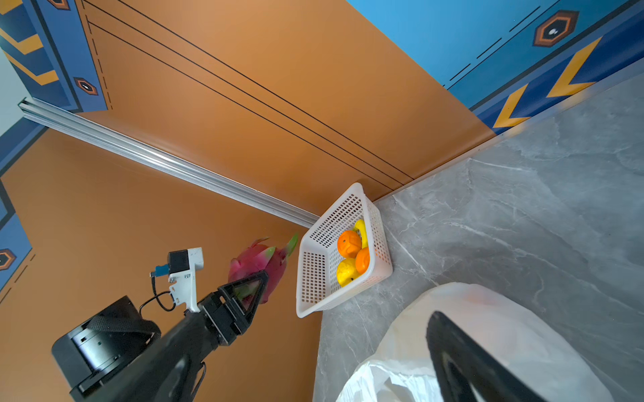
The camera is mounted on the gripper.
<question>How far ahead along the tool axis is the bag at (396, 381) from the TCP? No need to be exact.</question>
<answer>0.07 meters more.</answer>
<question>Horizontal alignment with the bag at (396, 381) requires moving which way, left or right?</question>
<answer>Pretty sure it's right.</answer>
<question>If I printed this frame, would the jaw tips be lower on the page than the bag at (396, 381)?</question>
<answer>No.</answer>
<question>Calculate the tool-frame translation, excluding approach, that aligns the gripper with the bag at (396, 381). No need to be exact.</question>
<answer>It's 0.09 meters to the right and 0.20 meters down.</answer>
